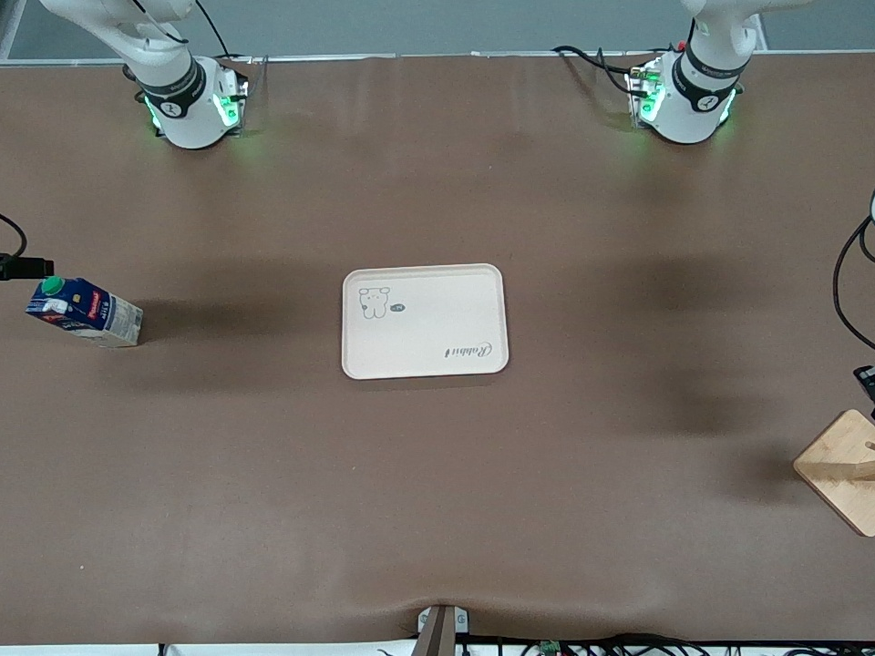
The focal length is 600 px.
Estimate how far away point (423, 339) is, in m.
1.12
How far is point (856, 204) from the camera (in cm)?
121.1
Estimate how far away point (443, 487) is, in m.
1.03
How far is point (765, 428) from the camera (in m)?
1.05
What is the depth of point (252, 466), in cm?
104.9
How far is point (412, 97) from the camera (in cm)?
131.2
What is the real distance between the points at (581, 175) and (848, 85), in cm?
64.7
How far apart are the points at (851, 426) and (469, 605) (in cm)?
72.4
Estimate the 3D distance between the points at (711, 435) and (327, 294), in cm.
74.4
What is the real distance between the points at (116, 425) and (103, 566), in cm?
23.8
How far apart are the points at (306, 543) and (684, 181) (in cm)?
100.7
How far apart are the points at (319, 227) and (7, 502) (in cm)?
73.3
